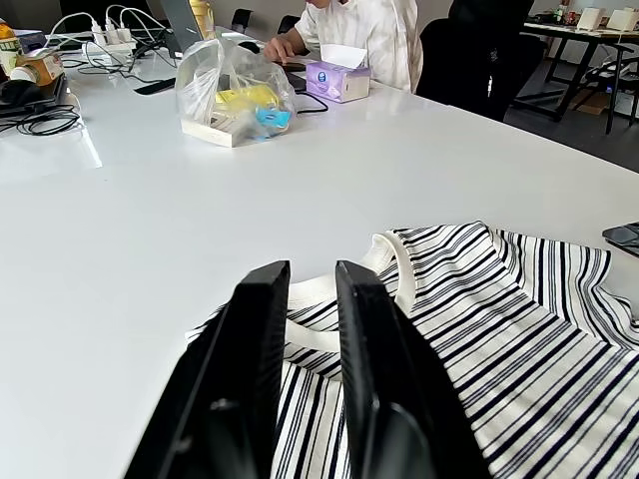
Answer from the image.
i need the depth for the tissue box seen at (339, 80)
~66.3 centimetres
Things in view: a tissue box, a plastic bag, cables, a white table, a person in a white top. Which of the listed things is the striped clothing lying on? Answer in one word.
Table
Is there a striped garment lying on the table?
Yes, a striped garment is lying on the table.
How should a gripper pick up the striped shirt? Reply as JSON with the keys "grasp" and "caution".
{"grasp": "Pinch a fold of the fabric between the two fingers and lift slowly", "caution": "Avoid pressing the fingertips hard into the table"}
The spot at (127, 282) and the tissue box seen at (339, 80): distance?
~61.0 centimetres
